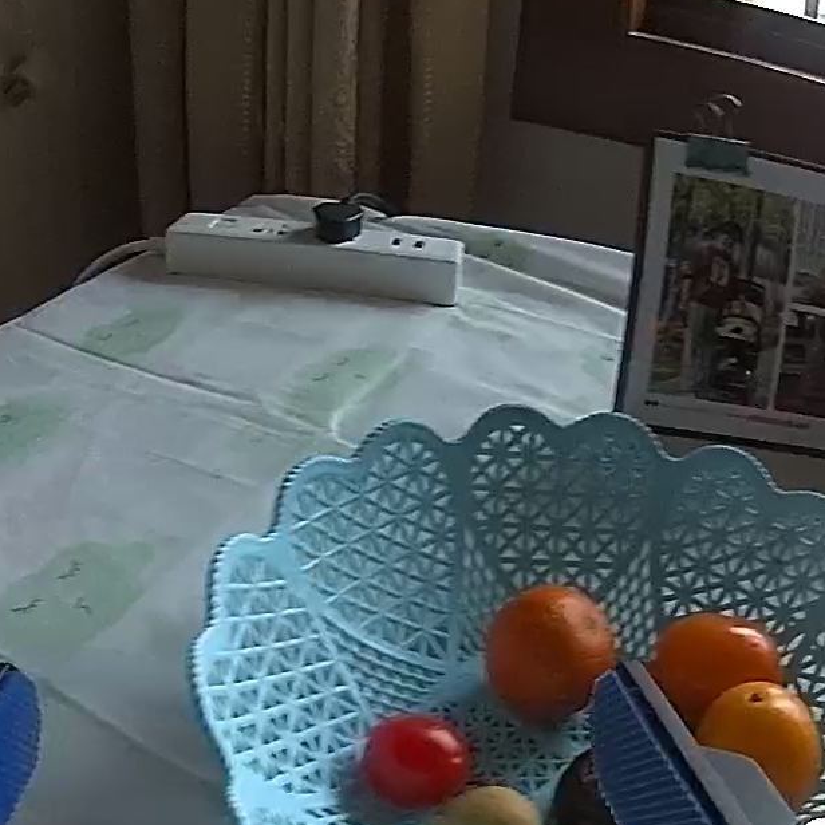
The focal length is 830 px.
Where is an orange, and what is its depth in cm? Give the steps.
Location: (551, 640)
Edges: (504, 704), (589, 597)
Apparent size = sqrt((589 - 504)^2 + (704 - 597)^2) = 137 px
Real size ≈ 3.9 cm
Distance = focal length * real size / apparent size = 830 * 3.9 / 137 = 23.6 cm
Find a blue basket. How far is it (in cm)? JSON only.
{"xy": [350, 616], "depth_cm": 24.1}
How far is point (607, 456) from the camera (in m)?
0.28
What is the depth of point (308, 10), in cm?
67.6
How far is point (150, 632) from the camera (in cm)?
25.9
